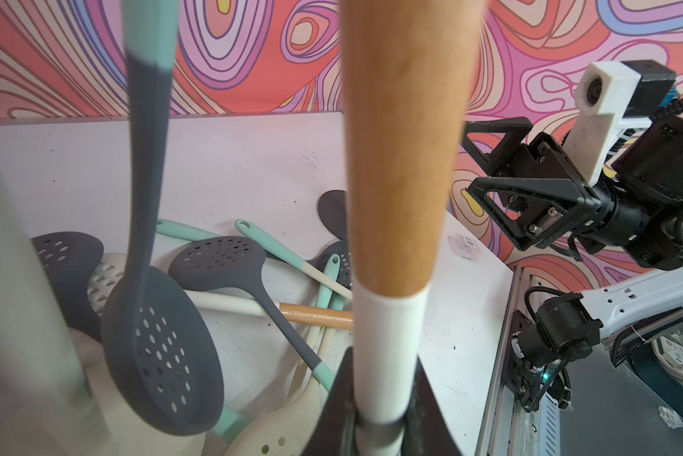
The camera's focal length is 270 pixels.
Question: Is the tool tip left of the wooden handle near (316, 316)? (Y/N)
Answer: N

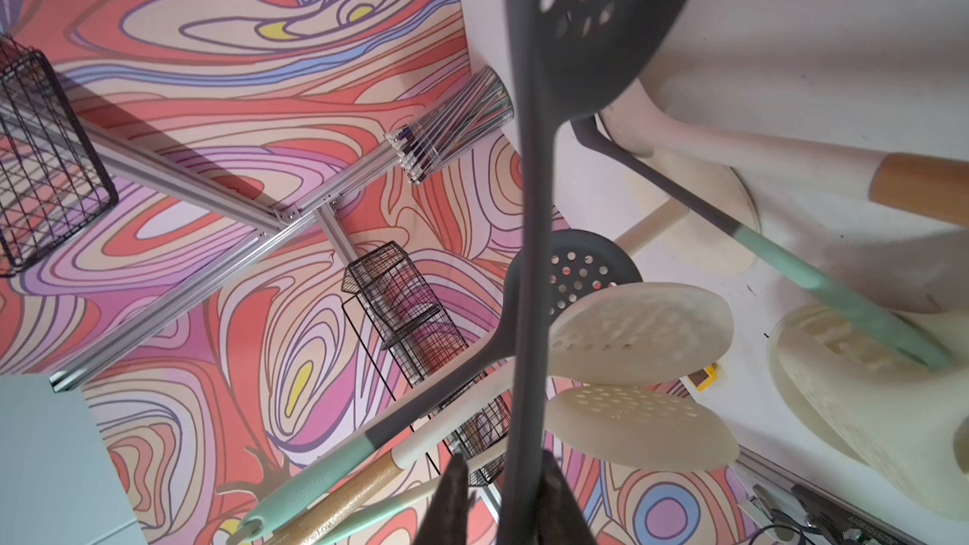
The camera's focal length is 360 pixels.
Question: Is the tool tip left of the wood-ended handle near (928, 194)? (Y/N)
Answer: Y

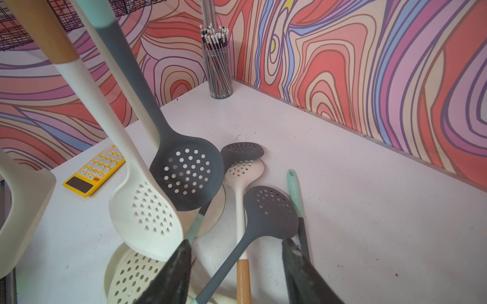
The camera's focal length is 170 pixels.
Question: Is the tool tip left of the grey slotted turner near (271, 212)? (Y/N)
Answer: Y

